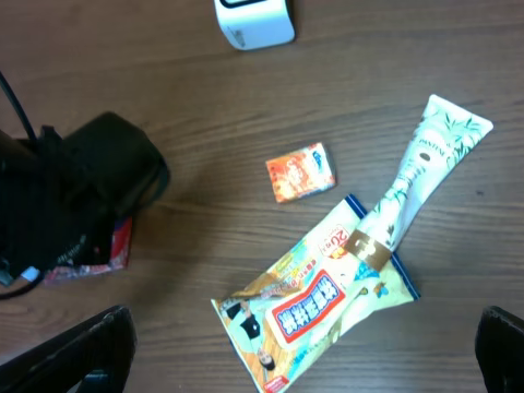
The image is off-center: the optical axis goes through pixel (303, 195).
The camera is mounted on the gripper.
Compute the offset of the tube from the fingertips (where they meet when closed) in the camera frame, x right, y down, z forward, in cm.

(12.5, -6.7, 27.7)

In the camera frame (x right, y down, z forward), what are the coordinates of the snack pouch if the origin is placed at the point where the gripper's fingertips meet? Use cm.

(1.1, 8.3, 30.1)

